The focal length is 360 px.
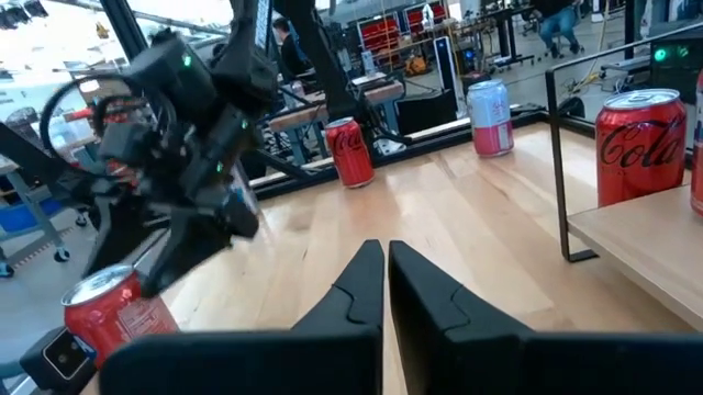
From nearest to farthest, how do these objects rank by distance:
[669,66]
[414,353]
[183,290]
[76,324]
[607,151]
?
[414,353], [76,324], [607,151], [183,290], [669,66]

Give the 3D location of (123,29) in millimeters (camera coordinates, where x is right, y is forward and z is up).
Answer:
(-420, 646, 310)

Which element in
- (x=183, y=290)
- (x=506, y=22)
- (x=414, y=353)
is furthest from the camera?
(x=506, y=22)

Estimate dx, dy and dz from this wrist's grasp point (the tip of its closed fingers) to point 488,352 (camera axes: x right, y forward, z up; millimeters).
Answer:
(7, -65, -1)

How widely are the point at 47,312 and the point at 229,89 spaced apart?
9.827ft

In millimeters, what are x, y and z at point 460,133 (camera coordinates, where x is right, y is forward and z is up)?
(228, 730, 131)

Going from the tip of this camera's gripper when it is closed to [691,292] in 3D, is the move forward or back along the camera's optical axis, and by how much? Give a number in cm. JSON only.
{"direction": "forward", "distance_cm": 10.1}

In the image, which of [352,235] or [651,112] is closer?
[651,112]

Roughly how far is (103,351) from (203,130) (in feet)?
0.660

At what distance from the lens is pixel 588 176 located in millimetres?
456

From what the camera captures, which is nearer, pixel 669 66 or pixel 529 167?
pixel 529 167

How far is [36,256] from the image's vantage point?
379.2cm

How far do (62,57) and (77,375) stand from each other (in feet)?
16.676

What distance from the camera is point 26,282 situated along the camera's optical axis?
308.8 centimetres

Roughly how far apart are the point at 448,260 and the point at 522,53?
16.295 feet

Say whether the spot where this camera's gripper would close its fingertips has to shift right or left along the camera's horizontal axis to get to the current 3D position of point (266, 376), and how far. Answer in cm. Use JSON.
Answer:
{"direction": "left", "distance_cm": 1.9}

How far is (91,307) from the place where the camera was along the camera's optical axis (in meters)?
0.263

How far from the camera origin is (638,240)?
0.259 m

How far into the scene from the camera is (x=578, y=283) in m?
0.298

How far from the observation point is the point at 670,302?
0.701 ft

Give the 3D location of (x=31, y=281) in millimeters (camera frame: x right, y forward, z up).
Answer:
(-2813, 3079, -747)

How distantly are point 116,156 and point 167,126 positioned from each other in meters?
0.046

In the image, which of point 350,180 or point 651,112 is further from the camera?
point 350,180

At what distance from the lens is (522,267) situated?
1.105 feet

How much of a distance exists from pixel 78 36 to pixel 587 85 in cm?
577.4

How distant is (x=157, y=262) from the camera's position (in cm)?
28.3

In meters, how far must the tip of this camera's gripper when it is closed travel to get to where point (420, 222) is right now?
0.375
